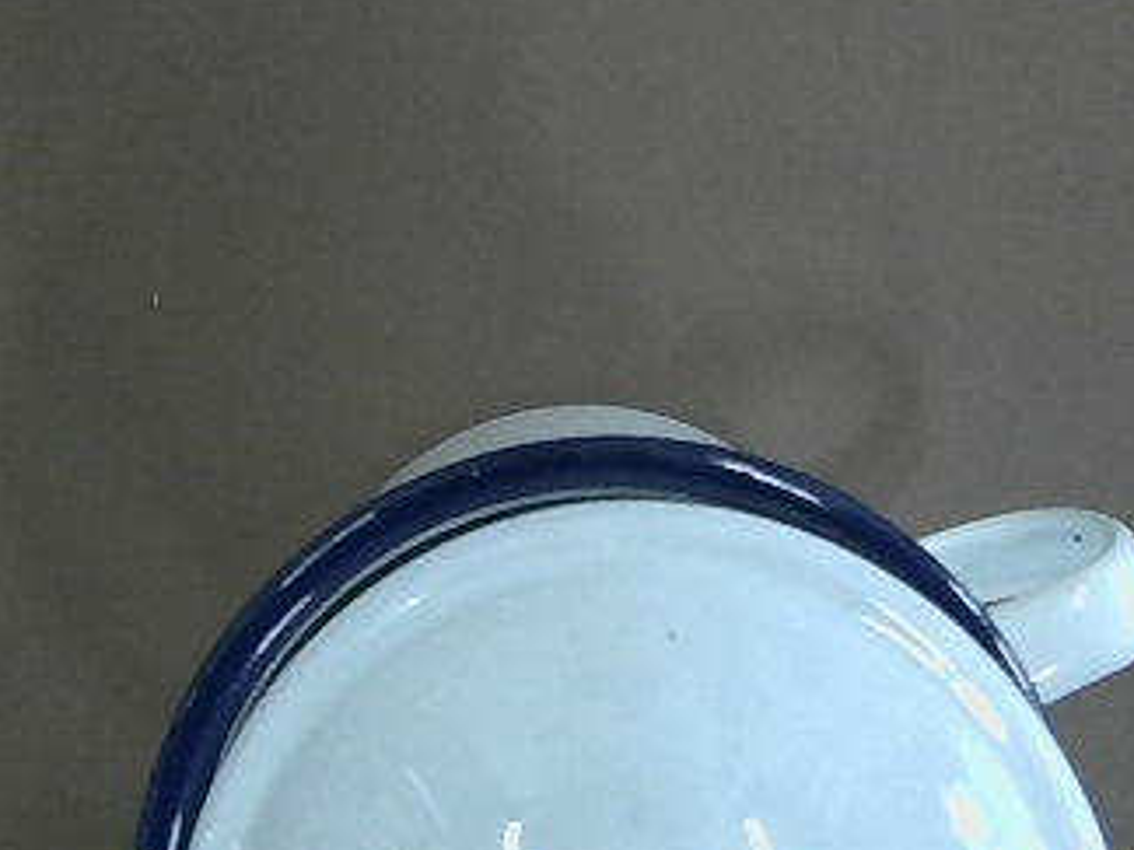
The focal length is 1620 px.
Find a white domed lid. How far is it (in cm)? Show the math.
Pixel: (642, 820)
Edges: (208, 799), (1083, 799)
Size in pixels = 1083 - 208 = 875 px
Real size ≈ 8.9 cm
Distance = focal length · real size / size in pixels = 1620 · 8.9 / 875 = 16.5 cm
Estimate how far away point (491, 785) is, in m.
0.160
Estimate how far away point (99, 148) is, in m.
0.288
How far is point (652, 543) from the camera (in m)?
0.166
